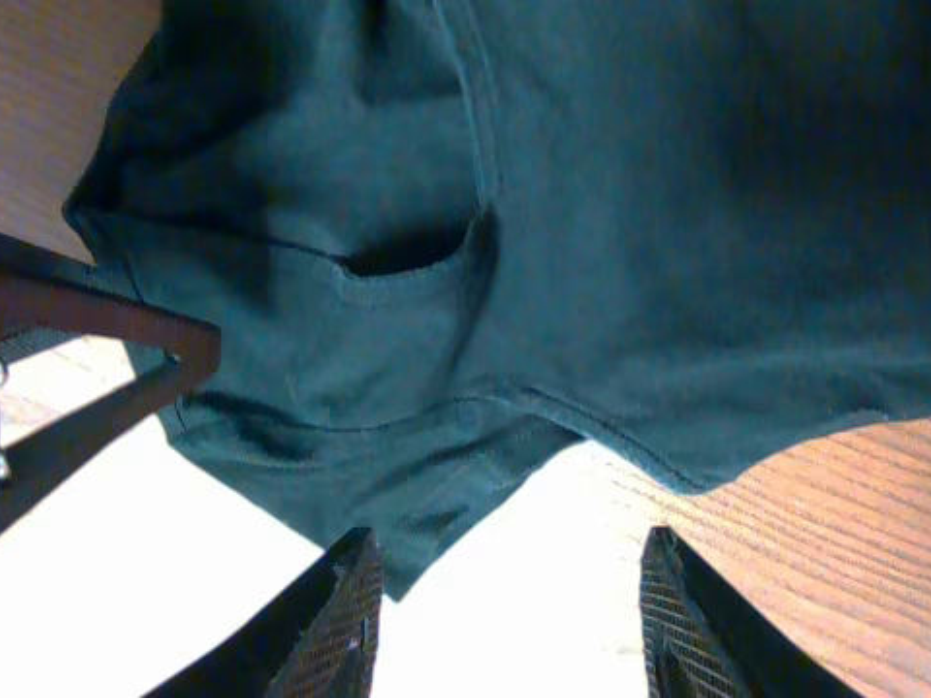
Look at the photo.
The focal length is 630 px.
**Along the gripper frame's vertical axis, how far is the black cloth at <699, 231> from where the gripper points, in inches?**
up 1.1 in

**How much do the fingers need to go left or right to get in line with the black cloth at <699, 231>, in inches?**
right 2.0 in

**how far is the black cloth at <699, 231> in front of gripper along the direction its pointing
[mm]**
101 mm

